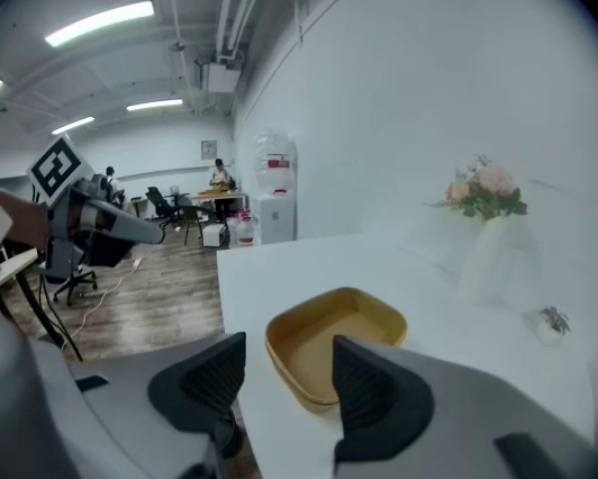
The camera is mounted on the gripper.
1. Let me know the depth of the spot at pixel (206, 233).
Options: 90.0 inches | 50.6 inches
90.0 inches
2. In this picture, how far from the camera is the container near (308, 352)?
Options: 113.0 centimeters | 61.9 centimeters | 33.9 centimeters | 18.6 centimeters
18.6 centimeters
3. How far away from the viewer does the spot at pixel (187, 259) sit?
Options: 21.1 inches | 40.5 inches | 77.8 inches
77.8 inches
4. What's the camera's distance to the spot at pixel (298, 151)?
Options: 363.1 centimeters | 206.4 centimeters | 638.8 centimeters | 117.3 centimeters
117.3 centimeters
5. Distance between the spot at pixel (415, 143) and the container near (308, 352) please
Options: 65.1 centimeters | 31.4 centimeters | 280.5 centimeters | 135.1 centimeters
65.1 centimeters
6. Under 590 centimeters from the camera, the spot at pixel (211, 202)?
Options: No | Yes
Yes
